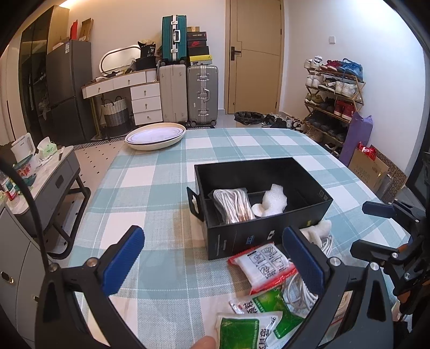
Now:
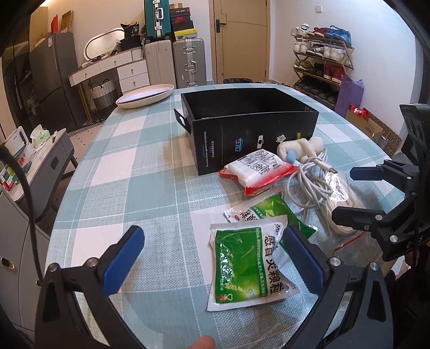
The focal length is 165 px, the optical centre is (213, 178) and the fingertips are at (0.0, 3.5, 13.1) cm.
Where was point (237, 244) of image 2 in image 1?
[238, 331]
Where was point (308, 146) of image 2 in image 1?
[315, 235]
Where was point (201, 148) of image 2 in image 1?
[213, 244]
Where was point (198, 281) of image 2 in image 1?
out of view
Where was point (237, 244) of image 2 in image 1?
[238, 332]
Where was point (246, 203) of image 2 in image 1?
[249, 294]
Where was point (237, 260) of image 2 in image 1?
[236, 343]
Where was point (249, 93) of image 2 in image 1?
[265, 164]
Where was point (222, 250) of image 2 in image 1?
[225, 334]
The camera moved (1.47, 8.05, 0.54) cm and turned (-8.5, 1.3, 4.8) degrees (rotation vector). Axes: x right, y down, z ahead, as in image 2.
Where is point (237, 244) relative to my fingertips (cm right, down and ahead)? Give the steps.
In image 1: (238, 331)
Lens distortion: too large to triangulate
Depth by eye ~ 12.6 cm
Right of the camera ~ 1.9 cm
Down from the camera ~ 5.4 cm
Offset = (right, down, depth) - fingertips = (1.9, 5.4, 12.6) - (0.0, 3.5, 13.1) = (1.9, 1.9, -0.5) cm
Between the fingers? maybe
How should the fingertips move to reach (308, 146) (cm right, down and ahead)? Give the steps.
In image 1: (315, 235)
Lens distortion: too large to triangulate
Depth by eye ~ 18.9 cm
Right of the camera ~ 12.4 cm
Down from the camera ~ -4.1 cm
Offset = (right, down, depth) - fingertips = (12.4, -4.1, 18.9) - (0.0, 3.5, 13.1) = (12.4, -7.6, 5.8) cm
Between the fingers? no
